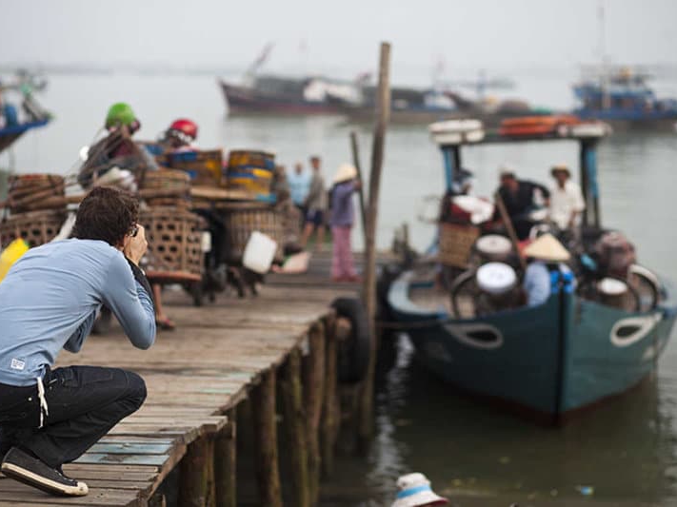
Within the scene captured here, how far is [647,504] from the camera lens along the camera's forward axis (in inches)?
442

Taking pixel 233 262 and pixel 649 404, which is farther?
pixel 649 404

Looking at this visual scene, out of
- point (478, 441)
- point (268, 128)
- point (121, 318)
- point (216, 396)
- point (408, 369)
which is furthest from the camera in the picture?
point (268, 128)

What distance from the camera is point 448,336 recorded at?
44.1 feet

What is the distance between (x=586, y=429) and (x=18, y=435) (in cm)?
932

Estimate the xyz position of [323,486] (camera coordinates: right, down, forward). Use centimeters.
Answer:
(-14, 222, 1160)

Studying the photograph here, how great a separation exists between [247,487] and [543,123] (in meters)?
6.28

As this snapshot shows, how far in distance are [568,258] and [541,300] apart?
513mm

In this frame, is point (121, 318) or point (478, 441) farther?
point (478, 441)

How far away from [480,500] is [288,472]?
1.83 m

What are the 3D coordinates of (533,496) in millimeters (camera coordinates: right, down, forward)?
(1816, 2259, 11385)

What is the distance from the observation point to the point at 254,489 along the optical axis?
36.7ft

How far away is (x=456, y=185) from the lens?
1491cm

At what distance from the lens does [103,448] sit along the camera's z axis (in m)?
5.90

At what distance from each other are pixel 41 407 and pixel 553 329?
26.5 feet

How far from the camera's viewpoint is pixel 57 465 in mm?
4996

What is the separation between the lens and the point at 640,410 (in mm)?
14315

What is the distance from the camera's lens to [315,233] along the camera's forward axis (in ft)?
82.8

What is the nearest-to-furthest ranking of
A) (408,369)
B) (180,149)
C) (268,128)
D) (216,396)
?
(216,396) → (180,149) → (408,369) → (268,128)

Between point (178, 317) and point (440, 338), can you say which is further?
point (440, 338)

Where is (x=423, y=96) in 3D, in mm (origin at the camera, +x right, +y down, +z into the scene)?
(4966, -9208, 71637)

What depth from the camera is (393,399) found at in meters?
14.6

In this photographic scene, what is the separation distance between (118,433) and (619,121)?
58200 mm
